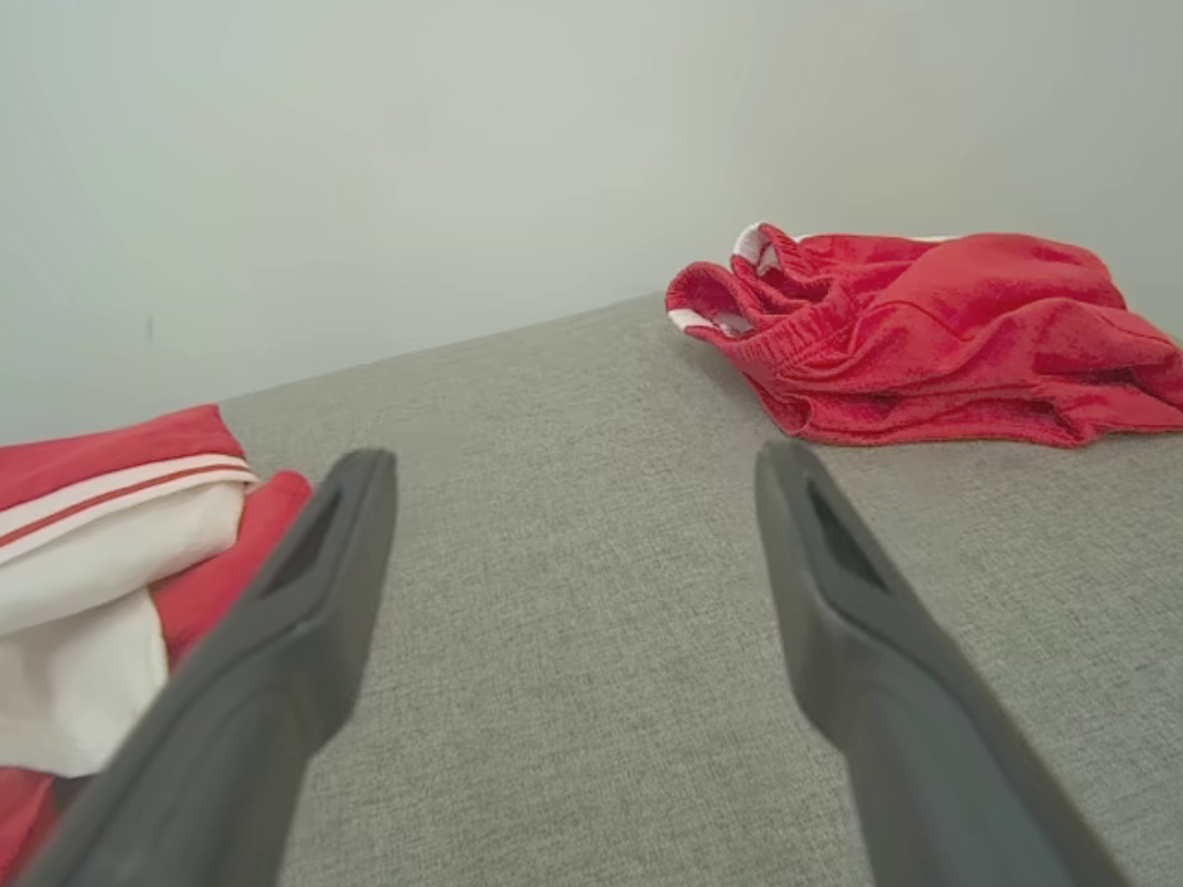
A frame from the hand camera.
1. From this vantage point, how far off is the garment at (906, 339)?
31.0 centimeters
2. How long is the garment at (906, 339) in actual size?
18.1 centimeters
